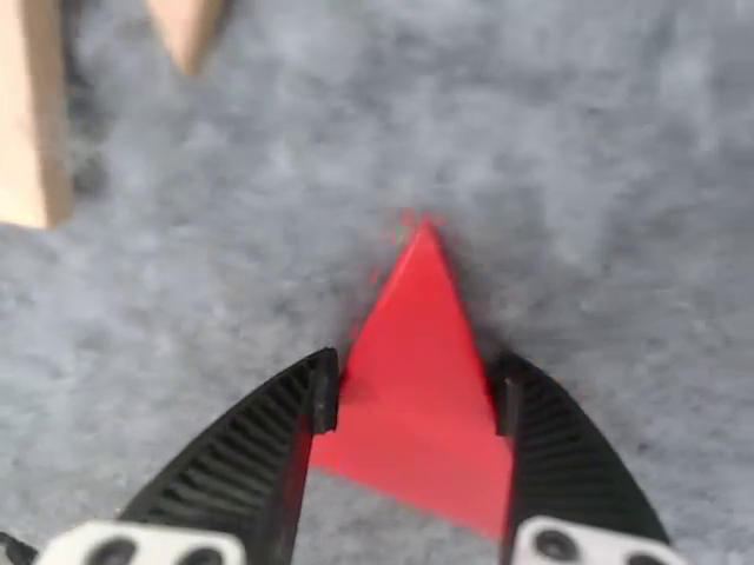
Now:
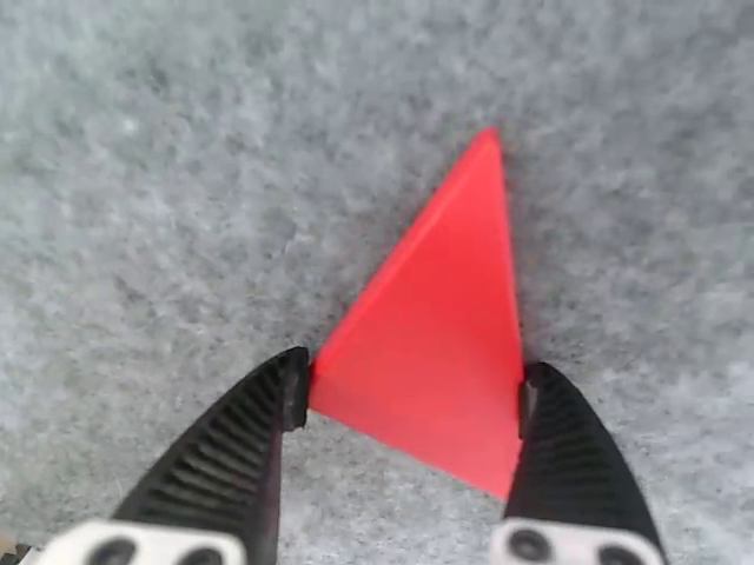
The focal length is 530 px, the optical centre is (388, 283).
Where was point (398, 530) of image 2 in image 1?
out of view
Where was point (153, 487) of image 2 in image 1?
on the gripper
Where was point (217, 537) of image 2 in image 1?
on the gripper
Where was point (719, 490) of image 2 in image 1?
out of view
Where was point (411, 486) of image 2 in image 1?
out of view
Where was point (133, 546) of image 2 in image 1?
on the gripper
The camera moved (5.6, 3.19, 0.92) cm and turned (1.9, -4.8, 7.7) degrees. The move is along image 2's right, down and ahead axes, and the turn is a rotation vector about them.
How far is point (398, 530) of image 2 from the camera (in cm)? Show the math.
Same point in image 1: out of view, so can't triangulate
Depth ≈ 14.6 cm
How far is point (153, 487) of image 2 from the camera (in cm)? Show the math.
Same point in image 1: it moves with the camera, so can't triangulate
Depth ≈ 8.3 cm
